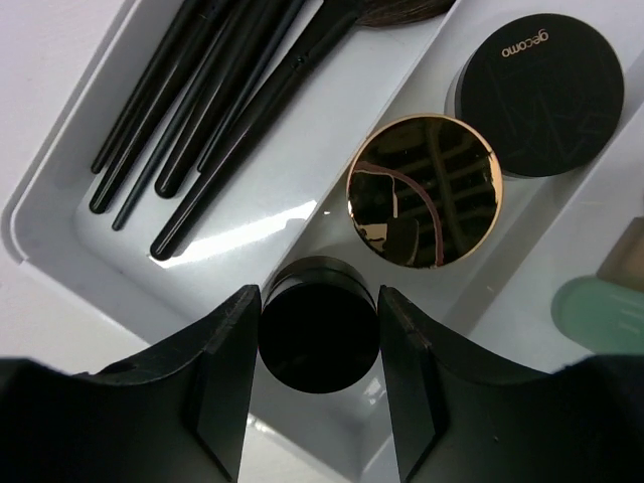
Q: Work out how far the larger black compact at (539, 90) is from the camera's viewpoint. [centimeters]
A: 15 centimeters
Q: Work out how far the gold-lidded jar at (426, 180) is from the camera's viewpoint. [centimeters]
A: 14 centimeters
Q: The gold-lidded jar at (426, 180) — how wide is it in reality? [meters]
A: 0.05 meters
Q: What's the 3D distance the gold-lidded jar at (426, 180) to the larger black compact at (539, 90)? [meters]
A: 0.06 meters
